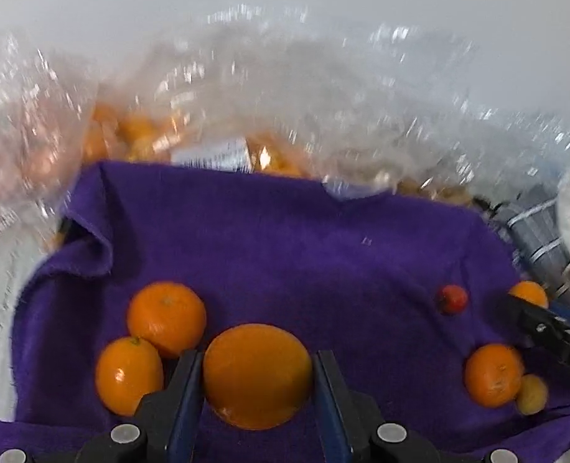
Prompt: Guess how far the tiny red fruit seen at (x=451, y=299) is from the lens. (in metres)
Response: 0.251

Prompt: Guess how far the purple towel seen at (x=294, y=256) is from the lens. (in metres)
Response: 0.263

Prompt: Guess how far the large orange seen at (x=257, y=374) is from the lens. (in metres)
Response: 0.101

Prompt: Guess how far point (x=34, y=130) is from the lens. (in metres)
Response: 0.210

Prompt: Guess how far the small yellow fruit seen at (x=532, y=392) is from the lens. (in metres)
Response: 0.202

